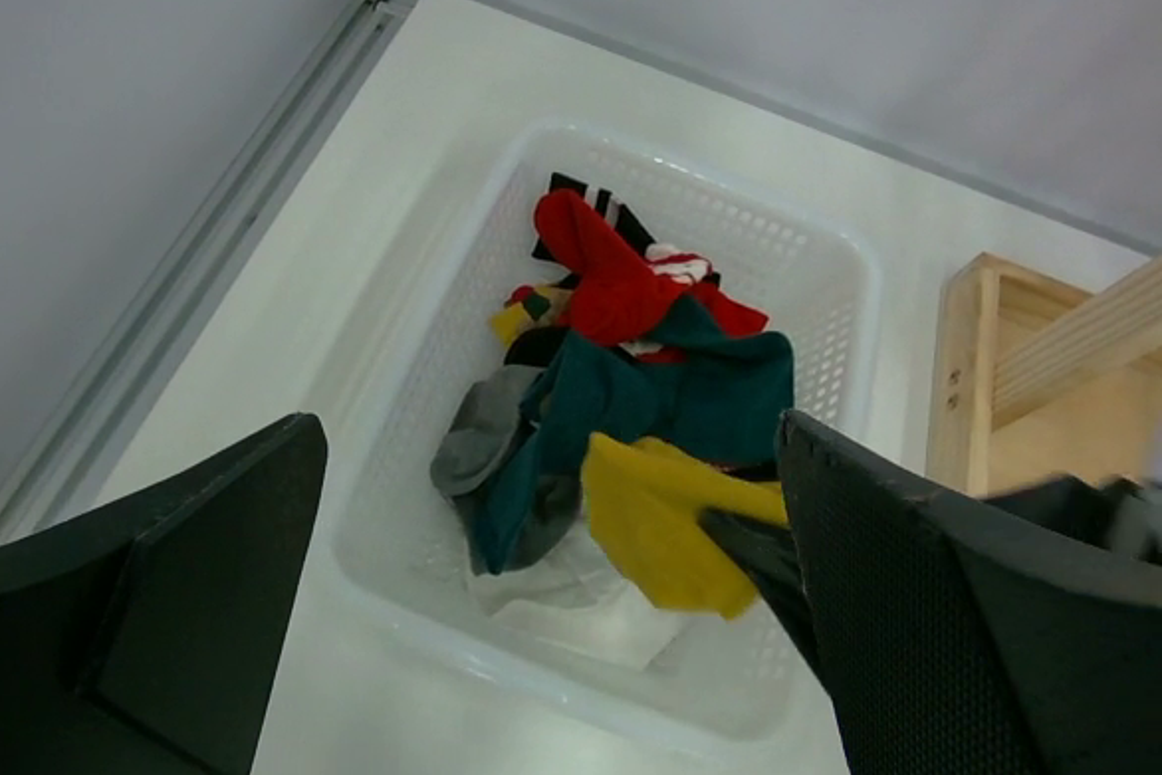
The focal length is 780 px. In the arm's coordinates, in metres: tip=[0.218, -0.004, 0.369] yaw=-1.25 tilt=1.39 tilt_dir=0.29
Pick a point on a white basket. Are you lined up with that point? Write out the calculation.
White basket: pixel (718, 686)
Going straight down, the gripper lands at: (453, 630)
Error right in the picture ≈ 0.155 m
Error up in the picture ≈ -0.017 m
Picture right, in the arm's axes = (cos(yaw), sin(yaw)) = (cos(-1.25), sin(-1.25)) = (0.315, -0.949)
Picture up, in the arm's axes = (-sin(yaw), cos(yaw)) = (0.949, 0.315)
Move = error right × picture right + error up × picture up = 0.155 × (0.315, -0.949) + (-0.017) × (0.949, 0.315) = (0.033, -0.152) m
New position = tip + move = (0.218, -0.004) + (0.033, -0.152) = (0.251, -0.156) m
Length of the move = √(0.033² + (-0.152)²) = 0.156 m
Lined up (within 0.02 m)? 0.156 ≥ 0.02, so no
